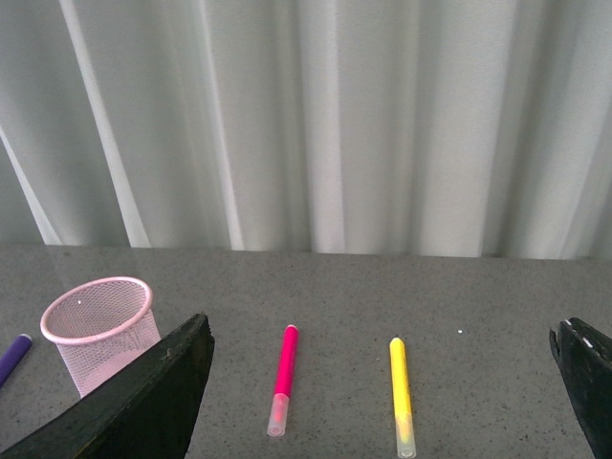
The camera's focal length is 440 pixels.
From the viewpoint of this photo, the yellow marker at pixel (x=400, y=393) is 40 cm away.
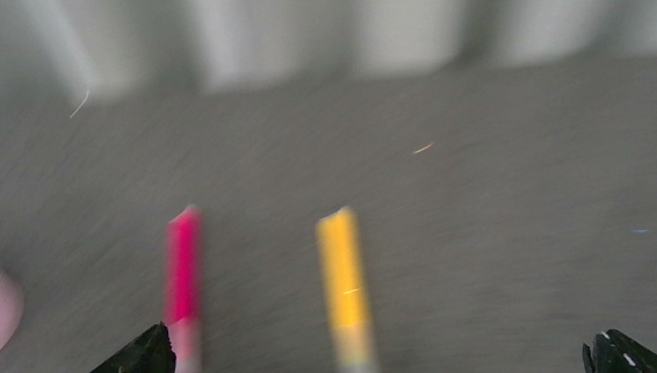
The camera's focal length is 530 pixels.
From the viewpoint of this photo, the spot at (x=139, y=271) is 36 cm away.
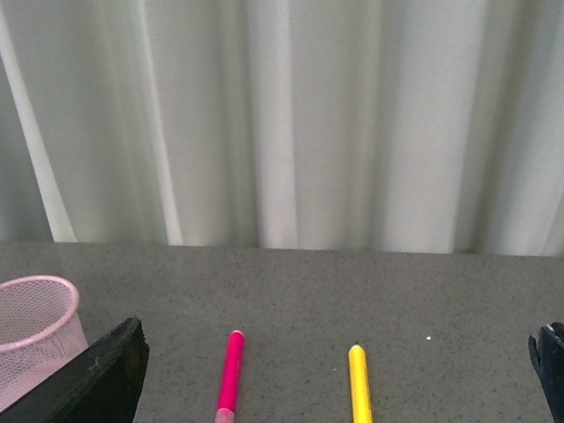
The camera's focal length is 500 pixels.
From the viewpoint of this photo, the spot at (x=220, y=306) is 55 cm away.
